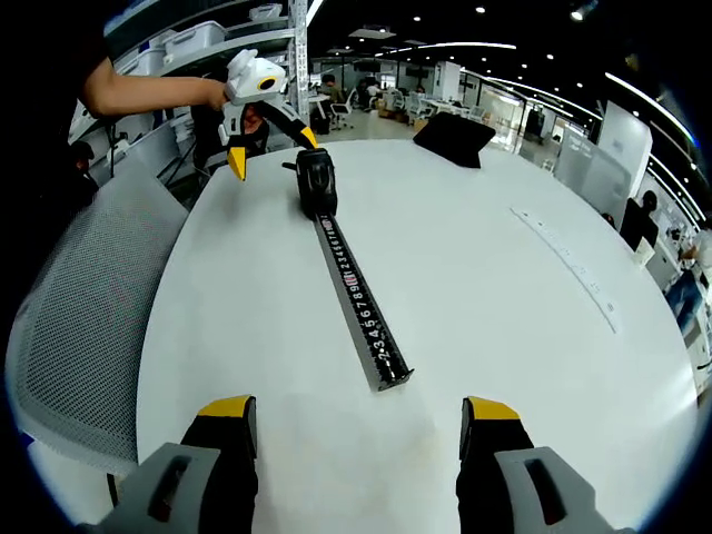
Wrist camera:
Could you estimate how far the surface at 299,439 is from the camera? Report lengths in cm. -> 13.3
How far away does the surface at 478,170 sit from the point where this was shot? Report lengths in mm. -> 477
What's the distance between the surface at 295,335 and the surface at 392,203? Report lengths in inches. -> 9.4
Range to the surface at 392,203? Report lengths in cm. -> 33.2
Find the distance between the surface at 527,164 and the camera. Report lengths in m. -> 0.646
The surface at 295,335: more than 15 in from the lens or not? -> No.
